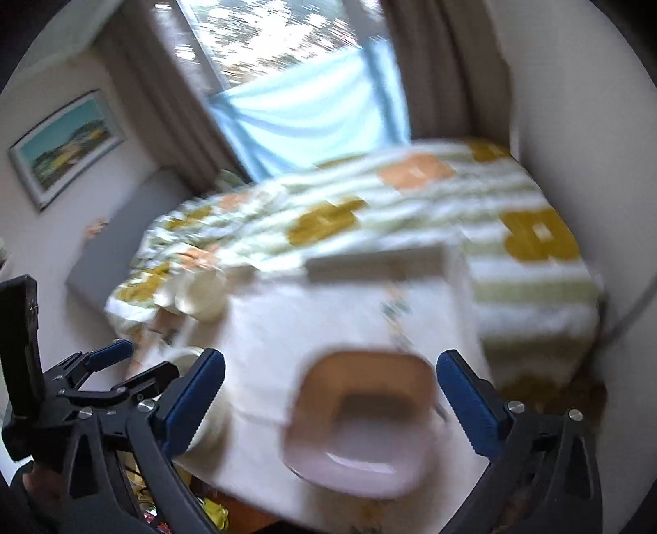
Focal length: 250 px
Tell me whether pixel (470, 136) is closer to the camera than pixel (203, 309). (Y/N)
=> N
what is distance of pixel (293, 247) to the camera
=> Around 0.843 m
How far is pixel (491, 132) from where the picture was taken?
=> Around 0.924 m
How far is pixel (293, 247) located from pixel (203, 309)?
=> Around 0.464 m
